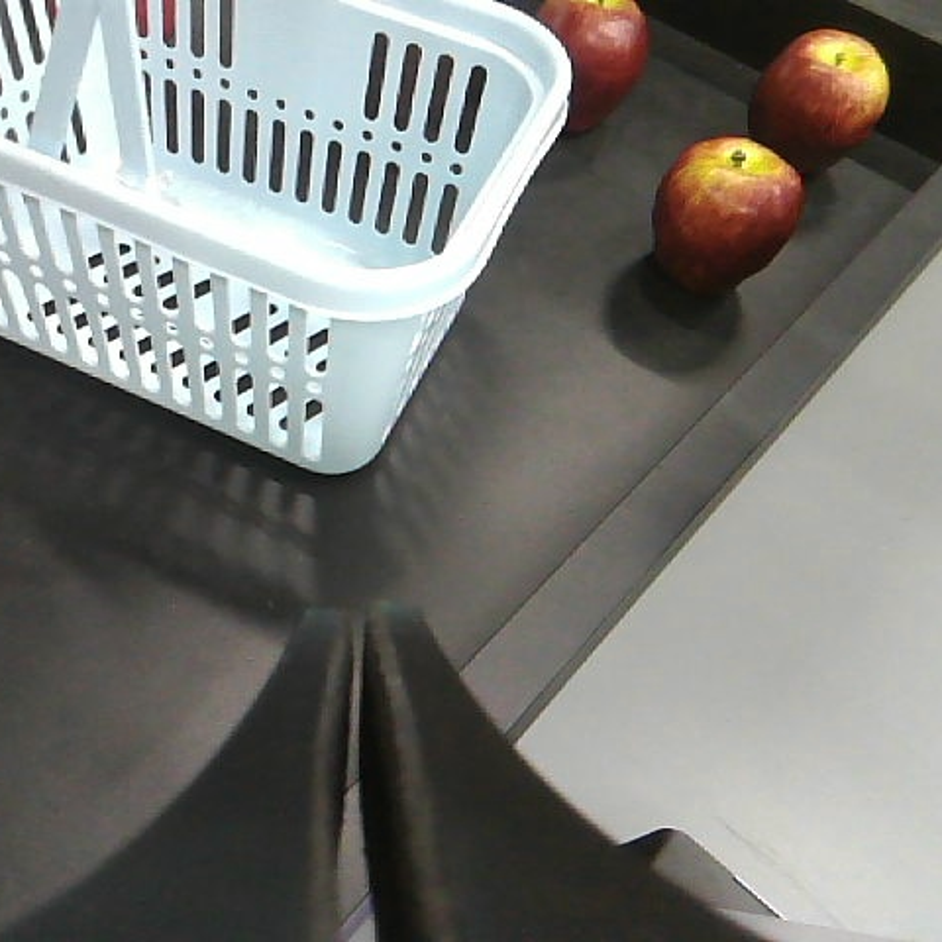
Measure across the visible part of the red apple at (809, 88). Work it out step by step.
True span ≈ 7.1 cm
Endpoints: (773, 62), (870, 133)
Span in the image = sqrt((870 - 773)^2 + (133 - 62)^2) = 120 px
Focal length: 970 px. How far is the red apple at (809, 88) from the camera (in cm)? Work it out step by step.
Distance from the camera = focal length * true span / span in the image = 970 * 7.1 / 120 = 57.4 cm
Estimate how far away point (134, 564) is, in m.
0.420
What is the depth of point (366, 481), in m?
0.459
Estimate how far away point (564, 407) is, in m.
0.497
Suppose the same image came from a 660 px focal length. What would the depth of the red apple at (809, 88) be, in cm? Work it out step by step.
Distance from the camera = focal length * true span / span in the image = 660 * 7.1 / 120 = 39.0 cm
